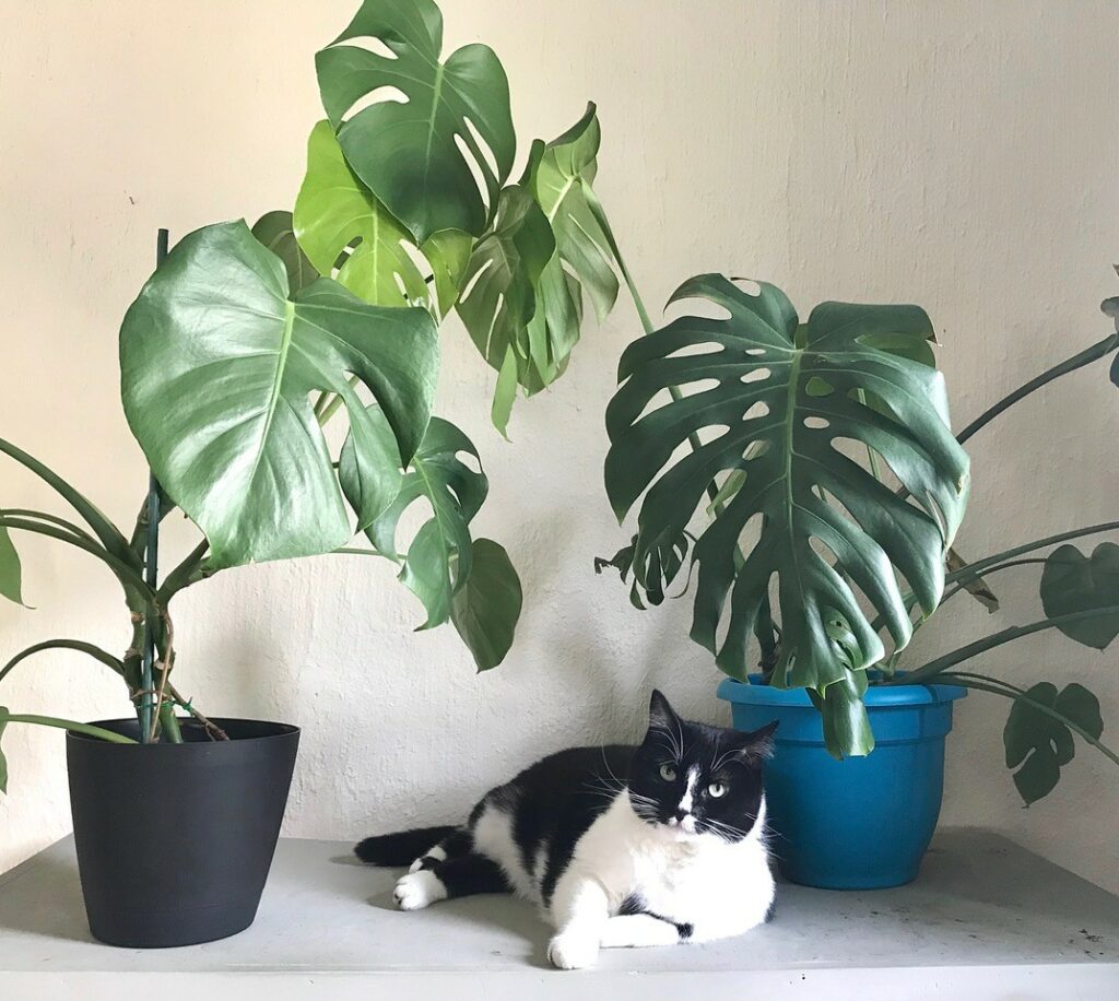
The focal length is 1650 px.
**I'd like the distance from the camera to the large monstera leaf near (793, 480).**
about 145.3 cm

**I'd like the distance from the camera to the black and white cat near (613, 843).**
about 165.4 cm

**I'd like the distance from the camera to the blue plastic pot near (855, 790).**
about 171.1 cm

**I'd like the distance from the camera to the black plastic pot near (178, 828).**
about 151.5 cm

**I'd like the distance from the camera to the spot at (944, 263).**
about 202.8 cm

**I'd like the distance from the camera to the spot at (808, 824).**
about 173.6 cm

